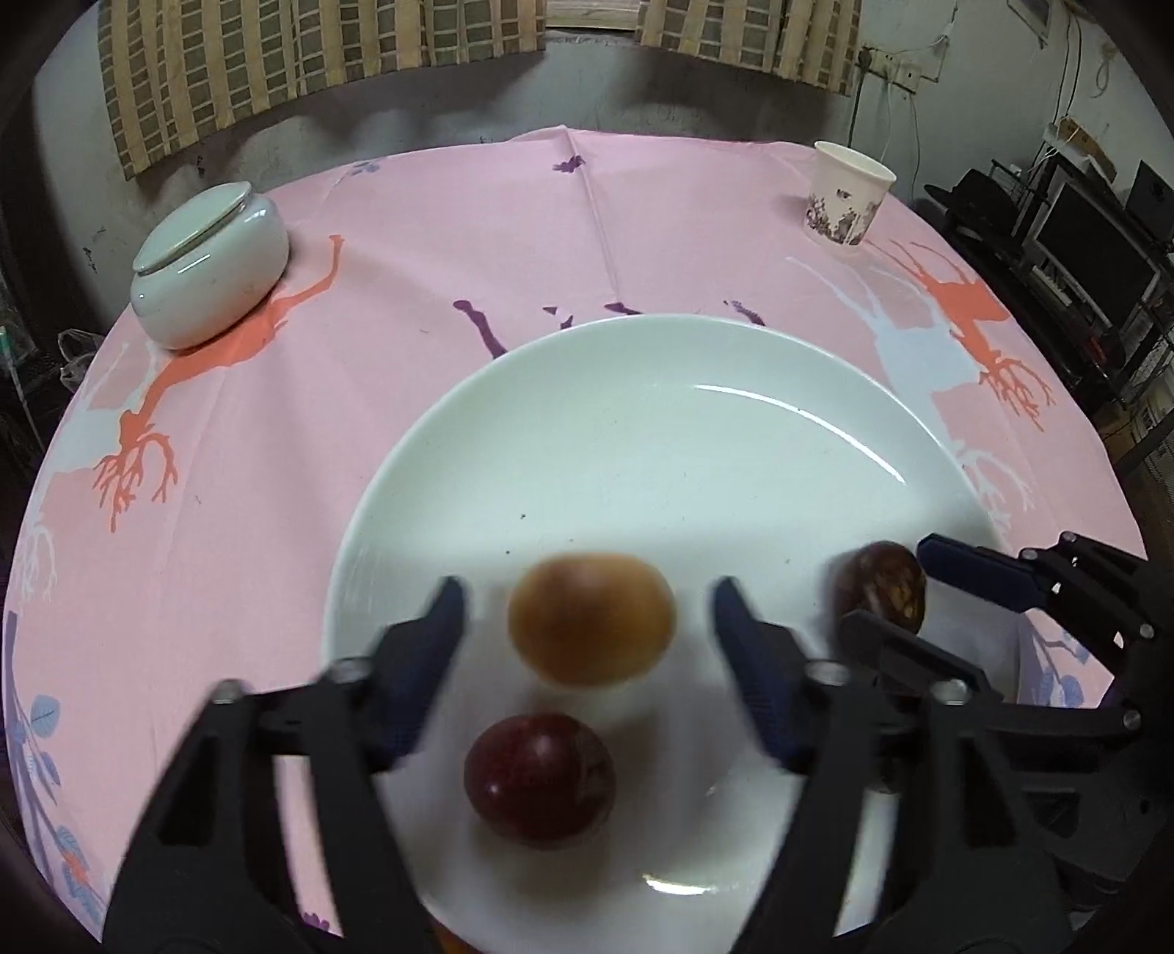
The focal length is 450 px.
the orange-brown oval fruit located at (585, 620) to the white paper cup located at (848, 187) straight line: 35.5 centimetres.
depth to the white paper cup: 25.4 centimetres.
